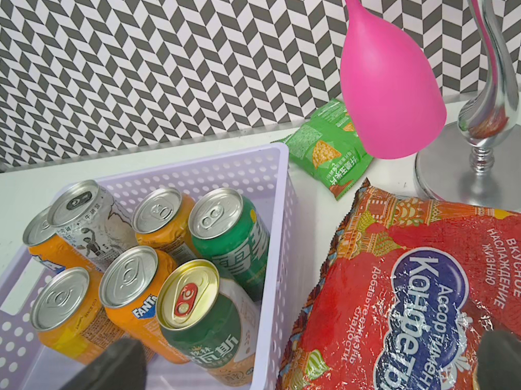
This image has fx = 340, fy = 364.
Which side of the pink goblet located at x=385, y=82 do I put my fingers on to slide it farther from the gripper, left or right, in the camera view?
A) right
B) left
B) left
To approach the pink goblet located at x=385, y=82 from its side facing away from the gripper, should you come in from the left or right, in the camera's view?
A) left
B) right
B) right
